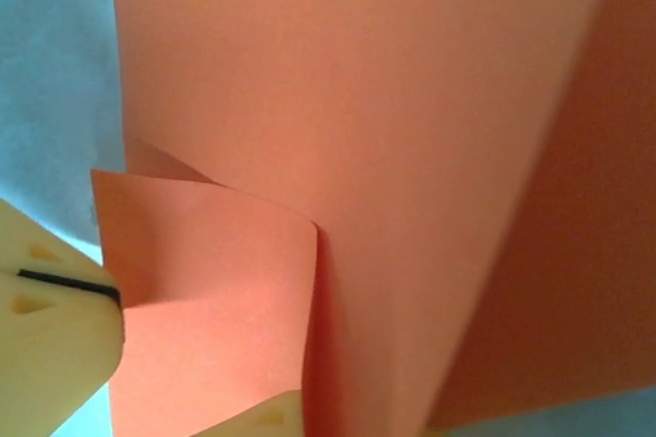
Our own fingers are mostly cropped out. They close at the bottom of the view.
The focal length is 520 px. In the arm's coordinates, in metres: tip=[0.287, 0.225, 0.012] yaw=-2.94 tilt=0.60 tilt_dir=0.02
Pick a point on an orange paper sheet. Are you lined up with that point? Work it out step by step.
Orange paper sheet: at (359, 68)
Where the gripper would land, going straight down: (318, 419)
Offset right in the picture ≈ 0.008 m
Offset up in the picture ≈ 0.062 m
Picture right, in the arm's axes = (cos(yaw), sin(yaw)) = (cos(-2.94), sin(-2.94)) = (-0.980, -0.200)
Picture up, in the arm's axes = (-sin(yaw), cos(yaw)) = (0.200, -0.980)
Move = offset right × picture right + offset up × picture up = 0.008 × (-0.980, -0.200) + 0.062 × (0.200, -0.980) = (0.005, -0.062) m
Goal = tip + move = (0.287, 0.225) + (0.005, -0.062) = (0.292, 0.163) m
Distance to move = √(0.005² + (-0.062)²) = 0.062 m
Lined up (within 0.02 m)? 0.062 ≥ 0.02, so no
